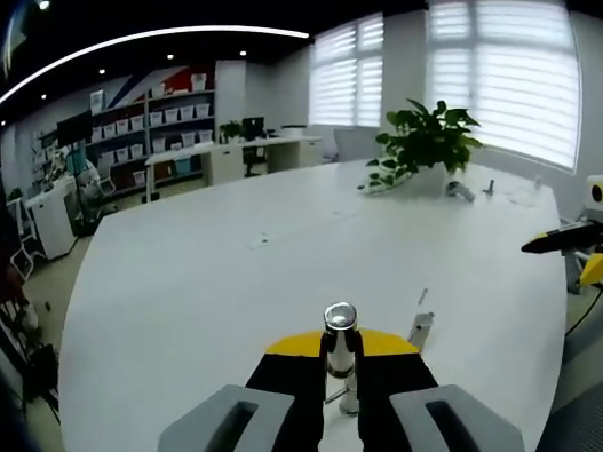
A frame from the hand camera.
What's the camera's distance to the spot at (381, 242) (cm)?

49.6 cm

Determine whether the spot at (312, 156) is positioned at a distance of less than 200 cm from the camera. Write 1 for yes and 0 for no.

0

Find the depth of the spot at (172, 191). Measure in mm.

3857 mm

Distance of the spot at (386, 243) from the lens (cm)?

49.1 cm

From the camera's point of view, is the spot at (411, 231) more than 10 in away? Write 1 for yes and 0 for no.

1

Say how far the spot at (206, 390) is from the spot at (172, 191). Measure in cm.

433.8 cm

